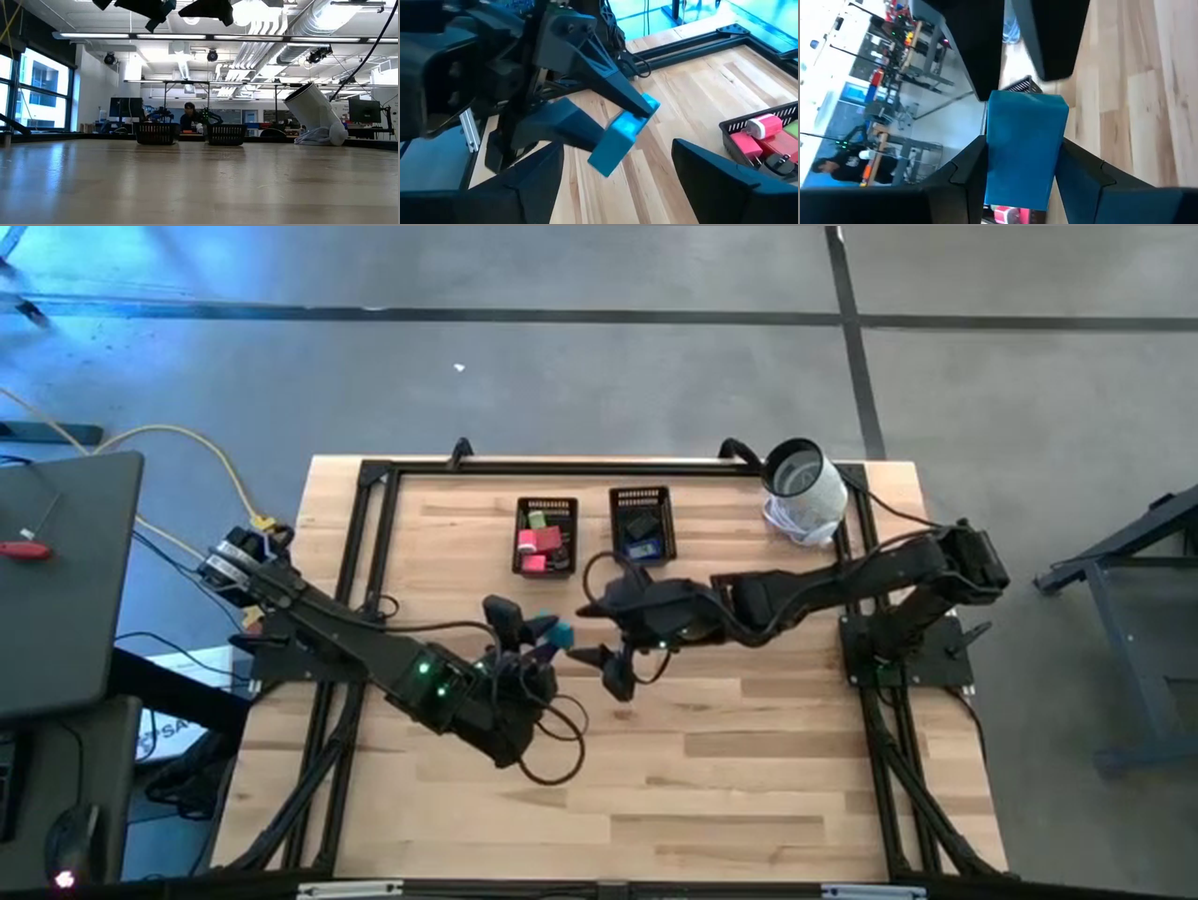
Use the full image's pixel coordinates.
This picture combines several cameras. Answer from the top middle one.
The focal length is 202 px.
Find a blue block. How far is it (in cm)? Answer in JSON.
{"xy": [622, 134], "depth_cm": 10.8}
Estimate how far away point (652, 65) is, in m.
0.541
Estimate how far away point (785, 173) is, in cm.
27.7
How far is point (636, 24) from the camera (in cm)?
254.8
